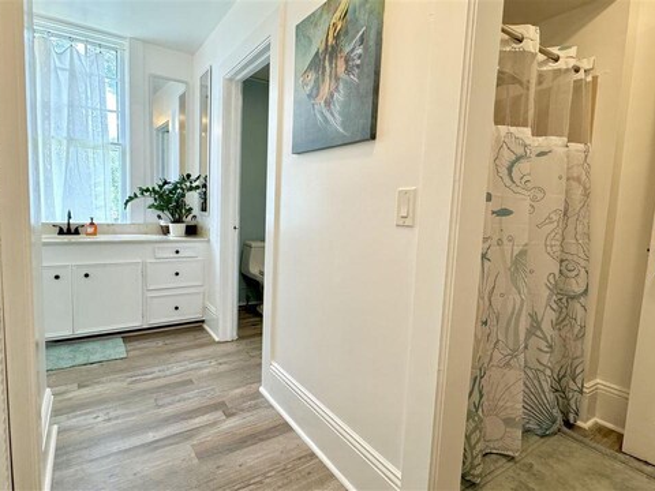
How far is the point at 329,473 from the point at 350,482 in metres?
0.11

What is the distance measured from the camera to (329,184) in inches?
62.2

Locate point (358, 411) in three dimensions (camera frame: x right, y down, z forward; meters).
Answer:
(0.12, 0.66, 1.44)

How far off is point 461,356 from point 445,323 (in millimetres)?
136

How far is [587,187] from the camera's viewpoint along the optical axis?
6.14 feet

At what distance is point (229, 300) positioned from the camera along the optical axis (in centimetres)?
284

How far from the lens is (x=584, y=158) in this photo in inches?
72.6

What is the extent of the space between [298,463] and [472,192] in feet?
4.44

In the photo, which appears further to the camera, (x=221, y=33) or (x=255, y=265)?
(x=255, y=265)

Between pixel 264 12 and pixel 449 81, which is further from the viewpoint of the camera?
pixel 264 12

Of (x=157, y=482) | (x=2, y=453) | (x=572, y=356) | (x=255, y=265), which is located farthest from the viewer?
(x=255, y=265)

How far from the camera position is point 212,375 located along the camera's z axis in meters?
2.30

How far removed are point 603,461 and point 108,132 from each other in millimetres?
3975

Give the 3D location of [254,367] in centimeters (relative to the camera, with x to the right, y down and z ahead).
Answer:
(-50, 83, 244)

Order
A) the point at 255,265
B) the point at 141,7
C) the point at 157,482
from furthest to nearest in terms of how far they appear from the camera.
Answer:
the point at 255,265 → the point at 141,7 → the point at 157,482

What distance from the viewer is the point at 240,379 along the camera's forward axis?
2.27m

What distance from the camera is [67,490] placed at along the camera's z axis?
136 centimetres

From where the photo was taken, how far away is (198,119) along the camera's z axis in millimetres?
3238

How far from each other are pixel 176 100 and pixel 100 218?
4.29 feet

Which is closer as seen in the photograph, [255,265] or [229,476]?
[229,476]

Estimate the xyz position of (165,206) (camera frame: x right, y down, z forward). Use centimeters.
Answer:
(-140, -33, 305)

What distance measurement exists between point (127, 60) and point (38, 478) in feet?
10.2

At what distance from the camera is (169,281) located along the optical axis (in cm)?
300
